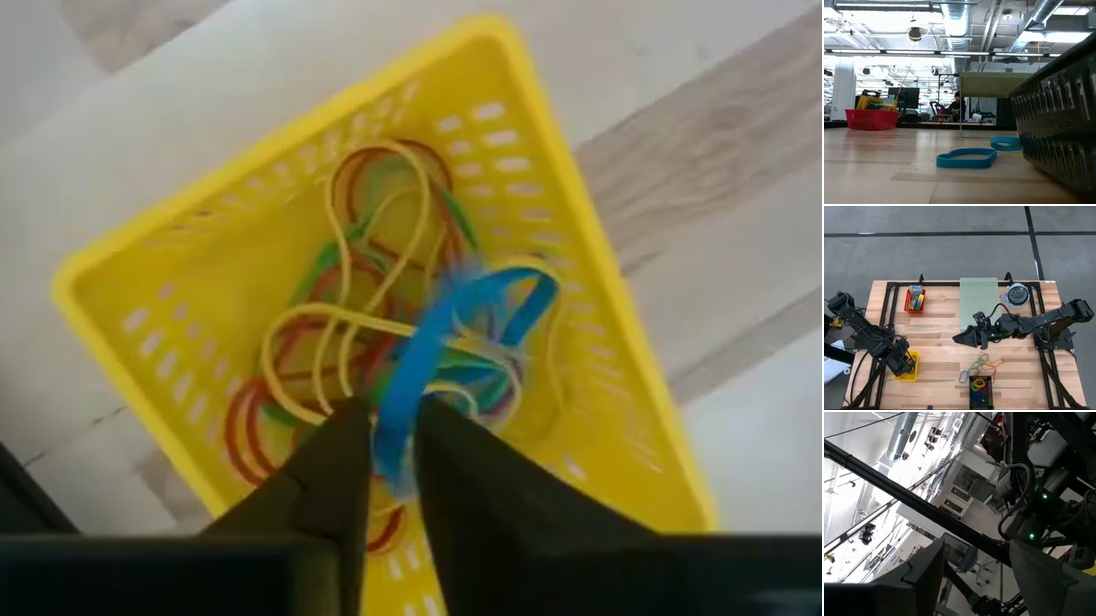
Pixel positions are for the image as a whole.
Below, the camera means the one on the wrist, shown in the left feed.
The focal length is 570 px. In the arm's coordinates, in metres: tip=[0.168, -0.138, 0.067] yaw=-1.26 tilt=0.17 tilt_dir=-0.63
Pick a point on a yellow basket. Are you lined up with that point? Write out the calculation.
Yellow basket: at (113, 295)
Going straight down, the gripper lands at: (352, 335)
Error right in the picture ≈ -0.060 m
Error up in the picture ≈ 0.018 m
Picture right, in the arm's axes = (cos(yaw), sin(yaw)) = (cos(-1.26), sin(-1.26)) = (0.306, -0.952)
Picture up, in the arm's axes = (-sin(yaw), cos(yaw)) = (0.952, 0.306)
Move = error right × picture right + error up × picture up = -0.060 × (0.306, -0.952) + 0.018 × (0.952, 0.306) = (-0.001, 0.063) m
Goal = tip + move = (0.168, -0.138) + (-0.001, 0.063) = (0.167, -0.075) m
Distance to move = √((-0.001)² + 0.063²) = 0.063 m
Lined up (within 0.02 m)? 0.063 ≥ 0.02, so no
